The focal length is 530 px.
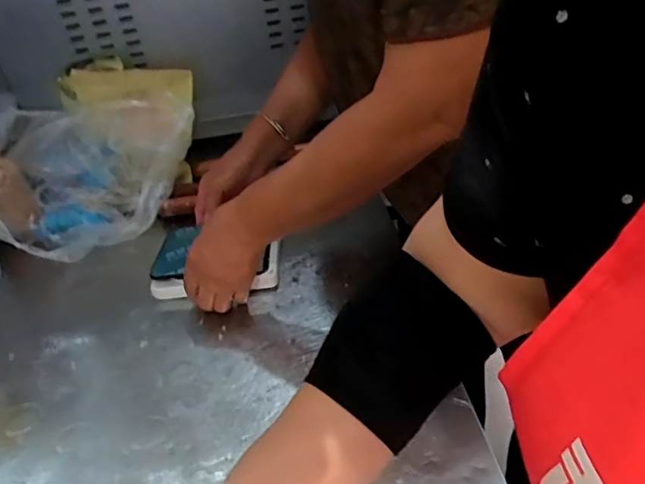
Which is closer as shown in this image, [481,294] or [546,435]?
[546,435]

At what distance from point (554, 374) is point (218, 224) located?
0.464 m

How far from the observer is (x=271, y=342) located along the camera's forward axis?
64.0 cm

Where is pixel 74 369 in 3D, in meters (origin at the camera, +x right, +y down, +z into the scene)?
(-0.294, 0.151, 0.632)

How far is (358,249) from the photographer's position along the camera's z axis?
0.766m

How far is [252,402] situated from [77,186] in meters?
0.507

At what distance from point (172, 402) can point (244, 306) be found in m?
0.156

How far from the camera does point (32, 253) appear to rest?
79.0 centimetres

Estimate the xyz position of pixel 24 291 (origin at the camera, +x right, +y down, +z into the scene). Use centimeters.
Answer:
(-43.7, 7.3, 78.1)

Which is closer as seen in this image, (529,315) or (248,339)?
(529,315)

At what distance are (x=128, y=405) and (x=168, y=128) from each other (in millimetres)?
506

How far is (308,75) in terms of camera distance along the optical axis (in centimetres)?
73.5

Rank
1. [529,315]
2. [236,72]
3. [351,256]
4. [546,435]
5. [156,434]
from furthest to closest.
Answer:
[236,72] > [351,256] > [156,434] > [529,315] > [546,435]

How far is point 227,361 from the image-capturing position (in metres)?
0.626

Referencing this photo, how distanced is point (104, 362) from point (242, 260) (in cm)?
20.8

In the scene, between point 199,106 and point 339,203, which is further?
point 199,106

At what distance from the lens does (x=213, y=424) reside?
553mm

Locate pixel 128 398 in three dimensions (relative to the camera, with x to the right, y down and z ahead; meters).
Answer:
(-0.216, 0.173, 0.589)

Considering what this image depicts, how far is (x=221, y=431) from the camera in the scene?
54.2 centimetres

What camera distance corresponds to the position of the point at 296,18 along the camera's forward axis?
0.913 m

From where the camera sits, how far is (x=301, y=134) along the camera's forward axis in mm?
802

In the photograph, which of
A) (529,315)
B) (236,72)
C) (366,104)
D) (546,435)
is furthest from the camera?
(236,72)

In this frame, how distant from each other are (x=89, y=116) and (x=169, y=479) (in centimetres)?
58.4
